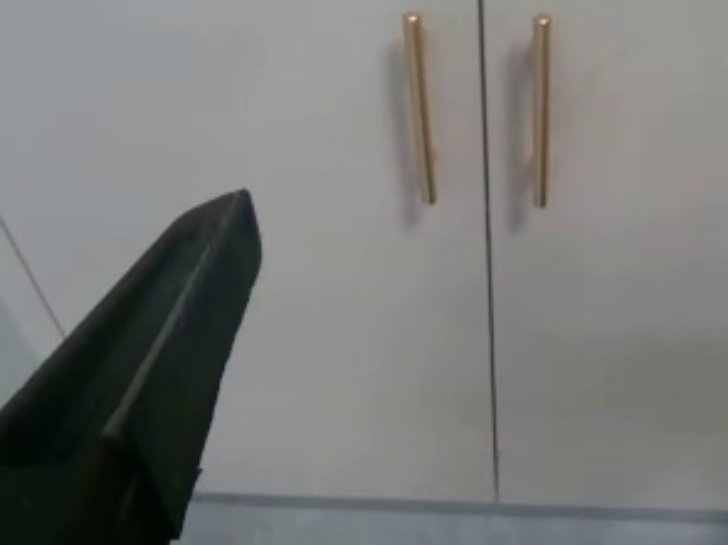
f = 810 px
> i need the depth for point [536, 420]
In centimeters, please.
81 centimeters.
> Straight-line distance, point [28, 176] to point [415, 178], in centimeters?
30 centimeters.
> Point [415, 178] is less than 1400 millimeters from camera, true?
Yes.
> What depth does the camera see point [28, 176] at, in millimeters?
673 millimeters.
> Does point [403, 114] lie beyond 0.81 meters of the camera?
No.
